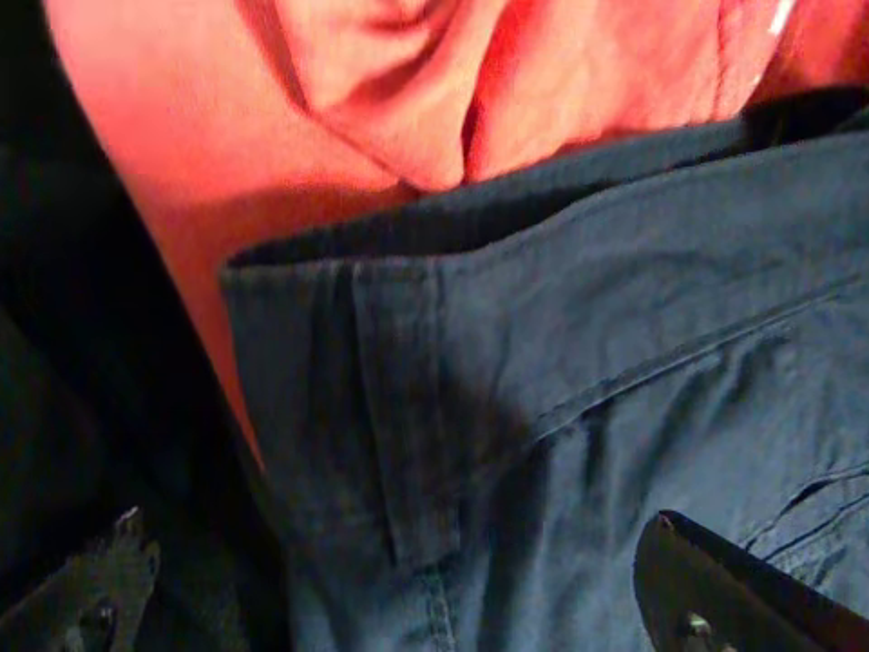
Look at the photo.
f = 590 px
Starting from the current fingertip position, how should the arm move in the gripper frame to reach the navy garment at [654, 326]?

5.4cm right; 2.0cm up; 3.9cm forward

Is the dark cloth at [22, 413] leftward or rightward of the gripper?

left

Where does the dark cloth at [22, 413] lie vertically with respect to the gripper's line of approach, according to the wrist camera?

2.4cm up

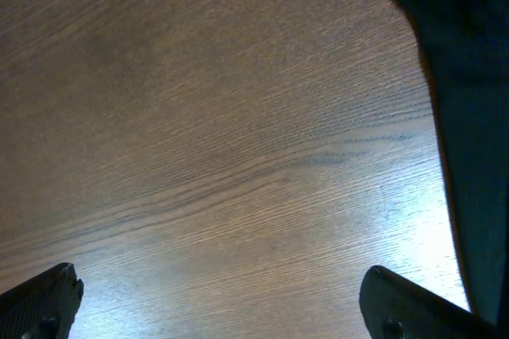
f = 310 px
Starting from the current fingertip position, how should the arm move in the gripper frame to reach the black garment at [470, 31]?

16.2cm right; 7.0cm up; 14.5cm forward

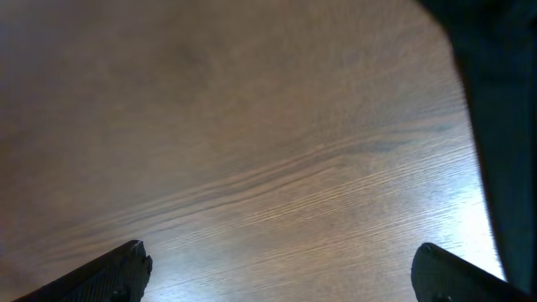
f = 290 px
Starting from the current fingertip position, how should the arm move in the gripper frame to reach the black garment at [499, 25]?

16.8cm right; 6.9cm up; 16.9cm forward

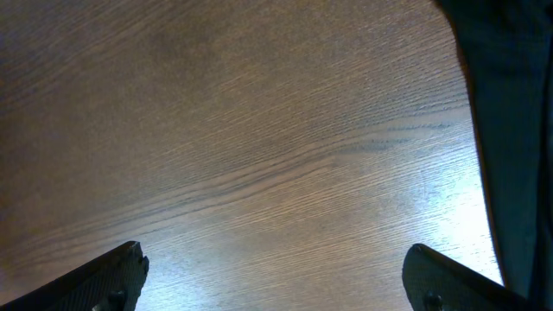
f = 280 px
Starting from the current fingertip position, how should the arm move in the gripper frame to reach the black garment at [504, 29]?

16.2cm right; 7.0cm up; 14.5cm forward

